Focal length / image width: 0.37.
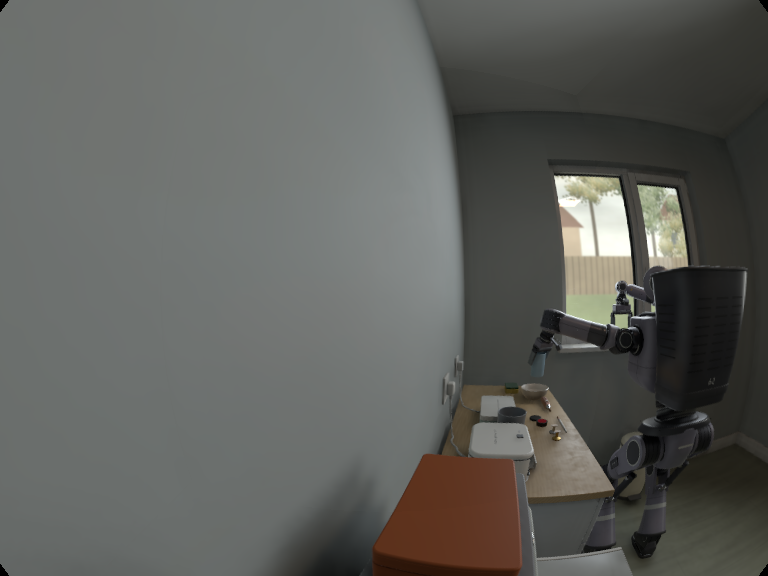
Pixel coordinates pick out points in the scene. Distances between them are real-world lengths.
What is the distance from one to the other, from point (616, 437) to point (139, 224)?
7.162 feet

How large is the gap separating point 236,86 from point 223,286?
4.42 inches

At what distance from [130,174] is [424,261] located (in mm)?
518

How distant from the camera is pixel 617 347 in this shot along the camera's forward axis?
763 millimetres

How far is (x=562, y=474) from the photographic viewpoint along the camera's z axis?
1.649ft

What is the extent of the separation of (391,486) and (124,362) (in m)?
0.406

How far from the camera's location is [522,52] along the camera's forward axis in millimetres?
1023

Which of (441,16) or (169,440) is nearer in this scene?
(169,440)

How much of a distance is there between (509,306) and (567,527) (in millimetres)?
1265

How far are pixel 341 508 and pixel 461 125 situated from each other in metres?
2.072

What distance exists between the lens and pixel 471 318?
1.620 m

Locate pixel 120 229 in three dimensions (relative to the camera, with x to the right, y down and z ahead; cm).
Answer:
(-9.7, -2.2, 7.2)

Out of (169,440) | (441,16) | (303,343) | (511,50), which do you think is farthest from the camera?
(511,50)

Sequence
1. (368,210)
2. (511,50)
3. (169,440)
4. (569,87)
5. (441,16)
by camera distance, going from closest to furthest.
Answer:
1. (169,440)
2. (368,210)
3. (441,16)
4. (511,50)
5. (569,87)

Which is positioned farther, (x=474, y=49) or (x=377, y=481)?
(x=474, y=49)

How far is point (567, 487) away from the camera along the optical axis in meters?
0.445

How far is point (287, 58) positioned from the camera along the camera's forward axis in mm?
152

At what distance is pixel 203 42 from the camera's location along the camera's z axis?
8.6cm

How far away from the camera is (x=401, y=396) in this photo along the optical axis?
402 mm

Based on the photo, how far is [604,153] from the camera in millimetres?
1340

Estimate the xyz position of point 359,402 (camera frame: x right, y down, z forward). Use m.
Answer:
(-0.024, 0.113, 0.266)

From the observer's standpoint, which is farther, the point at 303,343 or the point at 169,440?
the point at 303,343

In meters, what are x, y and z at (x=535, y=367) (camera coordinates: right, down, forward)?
(0.736, 0.386, 1.213)
